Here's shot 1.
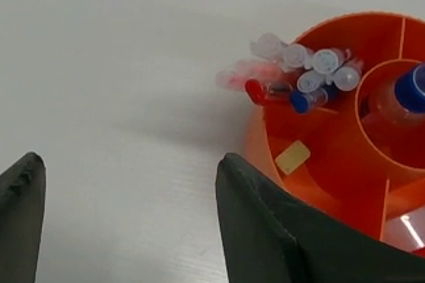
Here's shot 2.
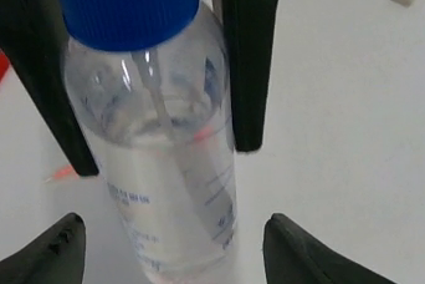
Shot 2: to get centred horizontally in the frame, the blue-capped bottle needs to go right.
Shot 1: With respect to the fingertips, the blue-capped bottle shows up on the right side of the frame.
